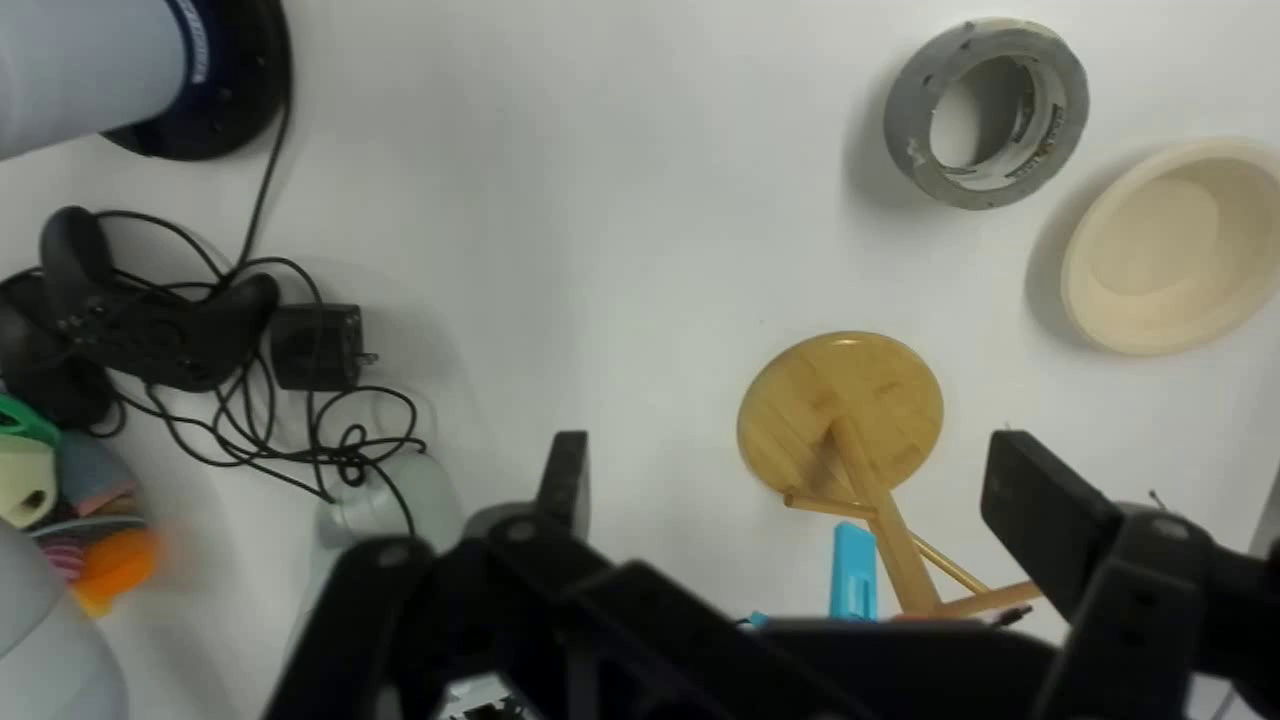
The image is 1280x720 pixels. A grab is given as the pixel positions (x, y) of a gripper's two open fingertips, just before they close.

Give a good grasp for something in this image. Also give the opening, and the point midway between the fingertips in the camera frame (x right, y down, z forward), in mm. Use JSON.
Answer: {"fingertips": [[268, 306], [373, 380]], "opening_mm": 90, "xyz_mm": [-239, -13, 547]}

